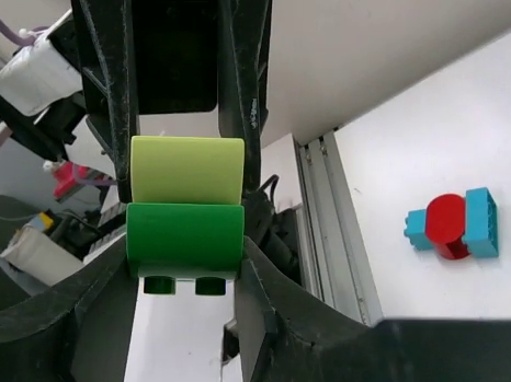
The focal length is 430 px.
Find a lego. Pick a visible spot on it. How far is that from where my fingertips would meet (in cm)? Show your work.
Where the fingertips would meet: at (185, 244), depth ≈ 14.9 cm
Lego: at (481, 209), depth ≈ 41.6 cm
Forward = object depth − fingertip depth = 41.6 − 14.9 = 26.7 cm
Right of the fingertips ≈ 27.8 cm
Down from the fingertips ≈ 0.1 cm
Total distance = √(forward² + right² + down²) = √(26.7² + 27.8² + 0.1²) = 38.5 cm
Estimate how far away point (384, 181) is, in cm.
57.0
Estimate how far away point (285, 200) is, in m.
0.679
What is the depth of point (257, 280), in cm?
10.0
